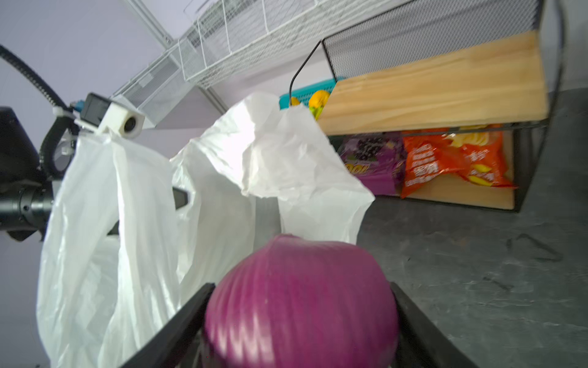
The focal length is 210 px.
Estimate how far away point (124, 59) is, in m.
0.649
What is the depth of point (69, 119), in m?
0.216
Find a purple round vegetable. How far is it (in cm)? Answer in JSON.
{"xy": [303, 305], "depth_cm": 5.9}
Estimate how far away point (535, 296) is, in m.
0.247
